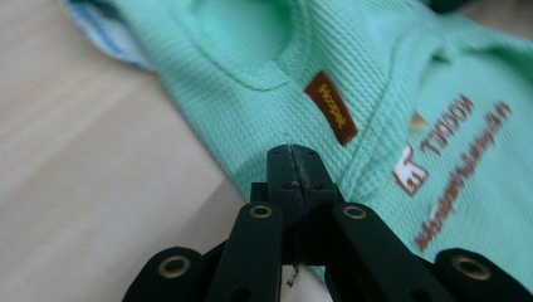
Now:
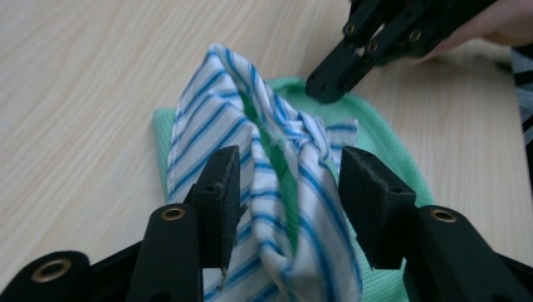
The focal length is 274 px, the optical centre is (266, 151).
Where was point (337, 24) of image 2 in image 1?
out of view
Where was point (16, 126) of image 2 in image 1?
out of view
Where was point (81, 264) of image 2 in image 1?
on the gripper
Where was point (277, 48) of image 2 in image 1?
out of view
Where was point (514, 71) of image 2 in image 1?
out of view
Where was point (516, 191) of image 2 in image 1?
out of view
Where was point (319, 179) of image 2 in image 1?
moved
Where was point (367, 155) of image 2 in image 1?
on the gripper
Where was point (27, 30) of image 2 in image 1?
out of view
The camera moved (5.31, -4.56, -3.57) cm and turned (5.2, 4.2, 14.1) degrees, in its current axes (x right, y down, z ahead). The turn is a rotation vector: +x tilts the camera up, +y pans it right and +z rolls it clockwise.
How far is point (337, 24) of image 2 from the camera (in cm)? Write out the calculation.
Match in image 1: out of view, so can't triangulate
Estimated depth: about 26.5 cm
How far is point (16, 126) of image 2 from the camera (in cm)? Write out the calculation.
Match in image 1: out of view, so can't triangulate
Estimated depth: about 18.1 cm
